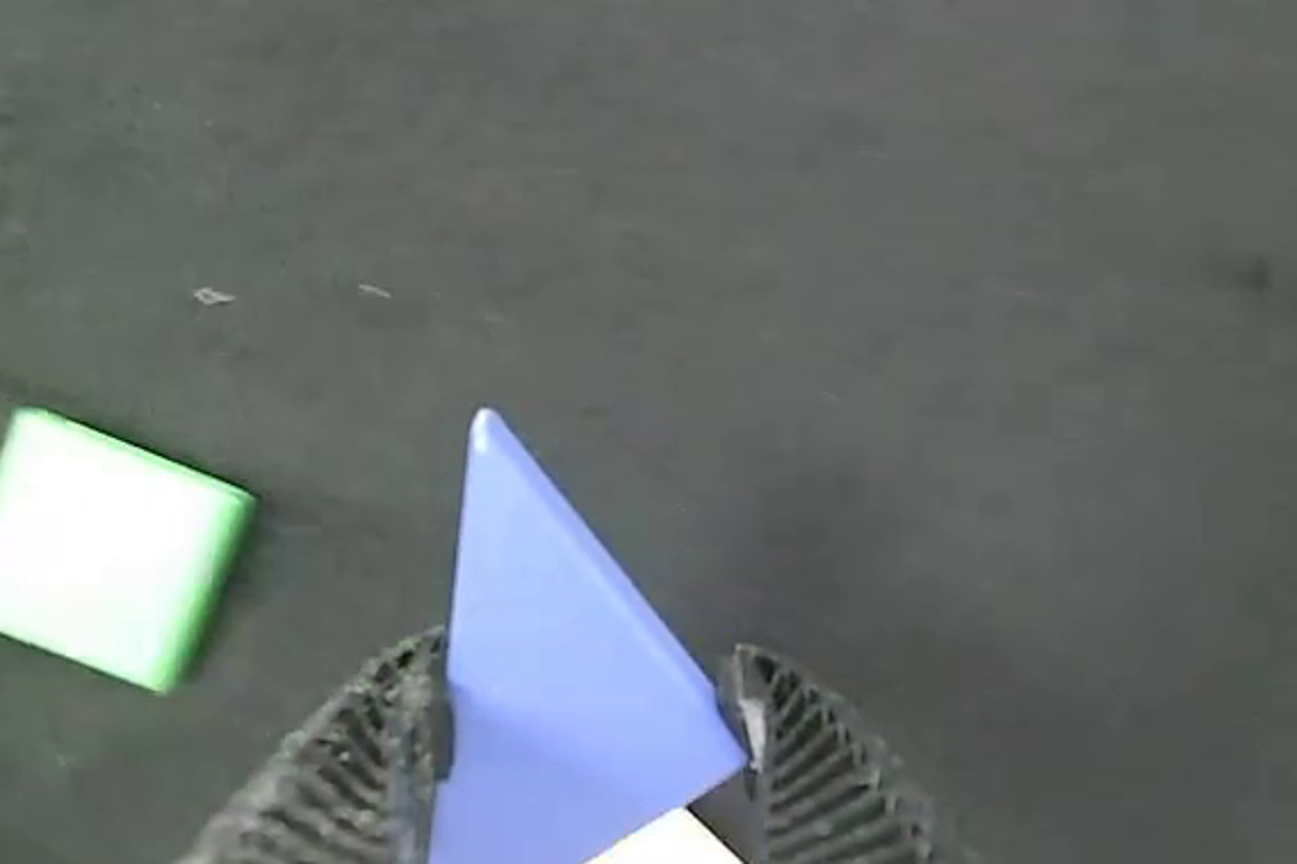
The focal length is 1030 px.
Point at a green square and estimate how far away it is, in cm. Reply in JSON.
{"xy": [99, 548], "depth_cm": 16.4}
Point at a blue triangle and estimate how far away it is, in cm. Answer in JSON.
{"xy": [541, 582], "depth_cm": 11.5}
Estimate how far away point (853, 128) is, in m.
0.172
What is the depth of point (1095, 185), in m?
0.177
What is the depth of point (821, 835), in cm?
9.5
